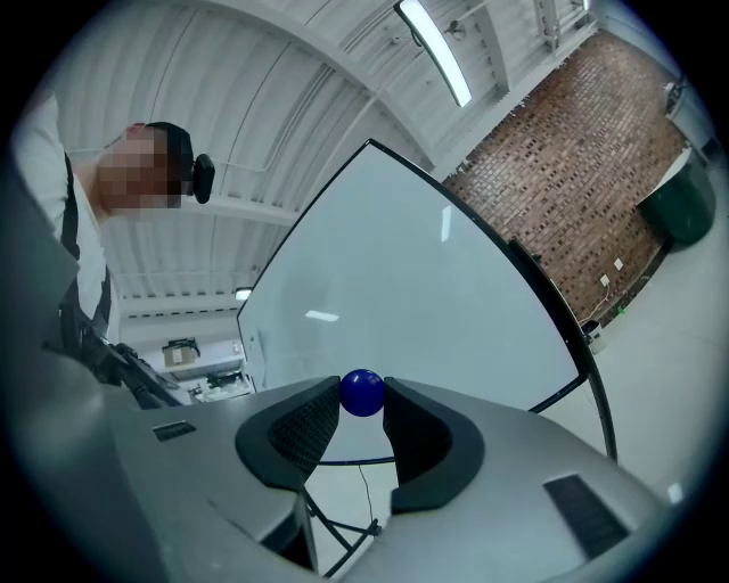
Depth of the whiteboard at x=399, y=285 from the viewer?
1) 41.2 centimetres 2) 24.7 centimetres 3) 8.9 centimetres 4) 14.8 centimetres
Answer: 1
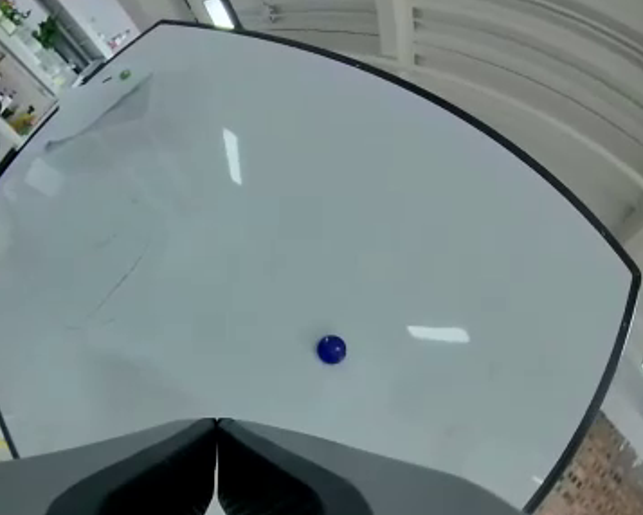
Depth of the blue magnet at x=330, y=350 from the viewer?
1) 112.6 centimetres 2) 29.0 centimetres 3) 57.1 centimetres
Answer: 2
